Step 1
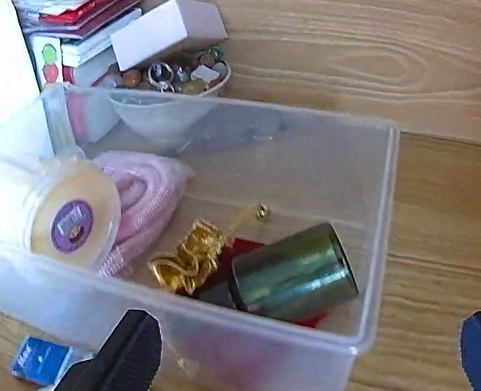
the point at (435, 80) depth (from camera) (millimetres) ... 351
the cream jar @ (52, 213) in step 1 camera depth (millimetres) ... 206
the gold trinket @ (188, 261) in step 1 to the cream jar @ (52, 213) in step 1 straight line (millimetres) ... 80
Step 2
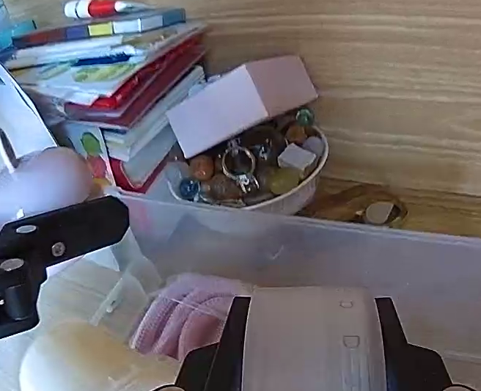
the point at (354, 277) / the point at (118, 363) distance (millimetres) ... 123
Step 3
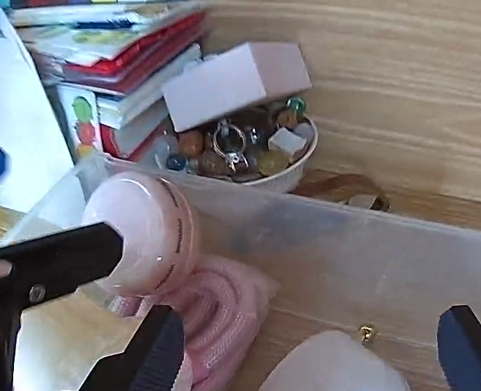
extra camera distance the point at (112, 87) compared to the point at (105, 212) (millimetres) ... 35
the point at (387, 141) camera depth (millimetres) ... 314
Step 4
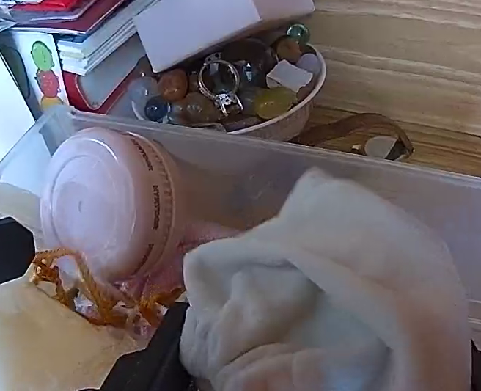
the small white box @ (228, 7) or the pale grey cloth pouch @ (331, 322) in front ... pale grey cloth pouch
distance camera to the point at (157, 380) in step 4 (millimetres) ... 85
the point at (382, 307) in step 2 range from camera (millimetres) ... 108
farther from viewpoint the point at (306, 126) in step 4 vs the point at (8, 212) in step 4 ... point at (306, 126) in step 4
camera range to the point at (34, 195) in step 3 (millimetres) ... 330
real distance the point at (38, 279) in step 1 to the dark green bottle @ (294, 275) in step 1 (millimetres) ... 119
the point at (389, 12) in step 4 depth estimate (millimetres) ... 236
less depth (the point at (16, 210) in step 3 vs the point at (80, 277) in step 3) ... point at (80, 277) in step 3
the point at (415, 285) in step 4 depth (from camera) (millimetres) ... 83
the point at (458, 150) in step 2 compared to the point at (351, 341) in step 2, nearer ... point at (351, 341) in step 2
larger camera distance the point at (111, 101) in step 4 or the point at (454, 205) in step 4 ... point at (111, 101) in step 4
